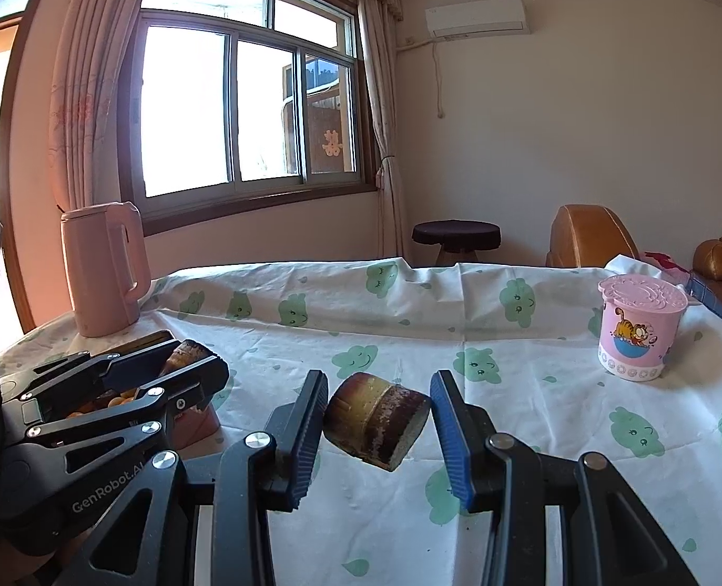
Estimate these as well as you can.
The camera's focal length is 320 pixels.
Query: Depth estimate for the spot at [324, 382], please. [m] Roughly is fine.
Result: 0.12 meters
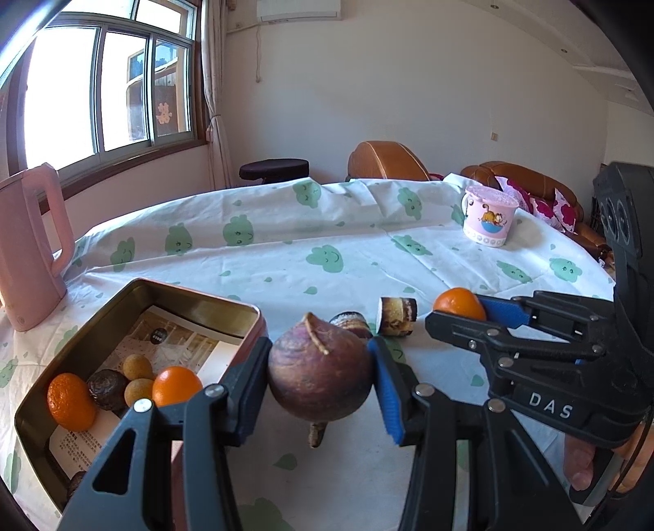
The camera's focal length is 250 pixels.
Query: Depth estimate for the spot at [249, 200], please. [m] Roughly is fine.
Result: 0.35 meters
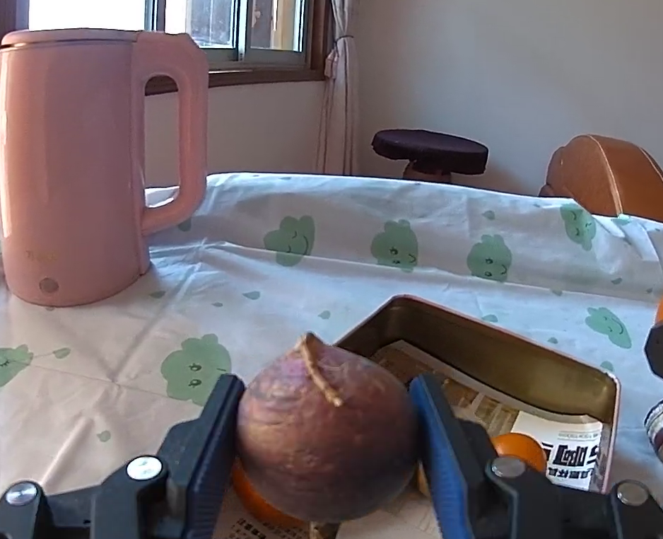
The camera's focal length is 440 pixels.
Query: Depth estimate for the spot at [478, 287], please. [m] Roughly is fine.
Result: 0.37 meters
